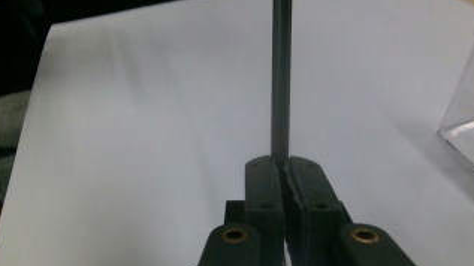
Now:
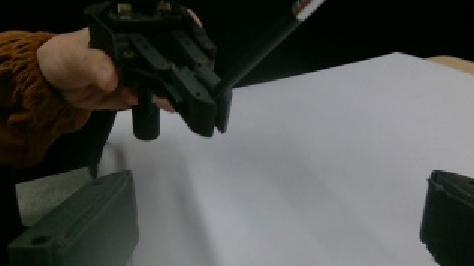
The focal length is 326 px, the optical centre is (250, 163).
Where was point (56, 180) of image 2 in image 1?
[22, 97]
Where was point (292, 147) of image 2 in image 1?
[234, 67]
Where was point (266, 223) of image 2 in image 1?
[195, 146]
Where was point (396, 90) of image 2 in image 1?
[355, 4]
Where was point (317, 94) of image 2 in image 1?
hidden
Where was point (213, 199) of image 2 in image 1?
[147, 122]
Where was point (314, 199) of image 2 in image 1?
[245, 122]
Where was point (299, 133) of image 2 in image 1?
[245, 52]
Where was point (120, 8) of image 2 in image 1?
out of view
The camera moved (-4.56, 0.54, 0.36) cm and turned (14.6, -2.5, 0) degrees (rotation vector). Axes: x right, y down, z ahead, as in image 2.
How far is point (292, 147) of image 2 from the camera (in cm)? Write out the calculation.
Same point in image 1: (234, 67)
Lens distortion: small
Without the rotation = (234, 67) rotated by (-14.6, 2.5, 0) degrees = (249, 153)
Parallax in x = 249 − 292 = -43 px
Pixels from centre = 249 − 250 = -1 px
Depth = (focal length × move right − pixels from centre × move ahead) ÷ parallax = (326 × (-4.56) − (-1) × 0.36) ÷ (-43) = (-1486.56 − (-0.36)) ÷ (-43) = -1486.2 ÷ (-43) = 34.6 cm
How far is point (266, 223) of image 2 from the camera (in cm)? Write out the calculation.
Same point in image 1: (195, 146)
Lens distortion: small
Without the rotation = (195, 146) rotated by (-14.6, 2.5, 0) degrees = (209, 230)
Parallax in x = 209 − 266 = -57 px
Pixels from centre = 209 − 250 = -41 px
Depth = (focal length × move right − pixels from centre × move ahead) ÷ parallax = (326 × (-4.56) − (-41) × 0.36) ÷ (-57) = (-1486.56 − (-14.76)) ÷ (-57) = -1471.8 ÷ (-57) = 25.8 cm
